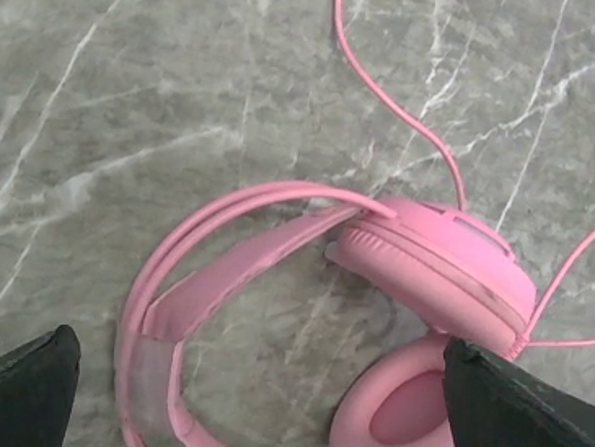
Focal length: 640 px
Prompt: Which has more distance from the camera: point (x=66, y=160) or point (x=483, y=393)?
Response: point (x=66, y=160)

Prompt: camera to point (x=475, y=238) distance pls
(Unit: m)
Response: 0.304 m

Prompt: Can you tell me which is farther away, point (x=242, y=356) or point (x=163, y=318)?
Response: point (x=242, y=356)

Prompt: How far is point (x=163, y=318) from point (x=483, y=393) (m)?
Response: 0.194 m

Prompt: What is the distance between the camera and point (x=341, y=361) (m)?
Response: 0.382 m

